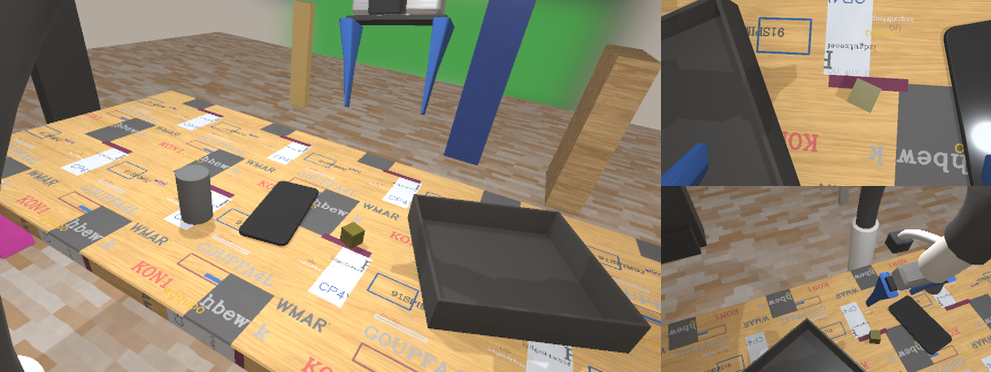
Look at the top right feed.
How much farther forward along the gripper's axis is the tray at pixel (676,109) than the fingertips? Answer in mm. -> 209 mm.
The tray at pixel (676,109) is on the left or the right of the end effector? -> Left.
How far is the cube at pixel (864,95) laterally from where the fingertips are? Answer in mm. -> Right by 32 mm.
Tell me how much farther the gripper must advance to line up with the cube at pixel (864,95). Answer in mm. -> 169 mm.
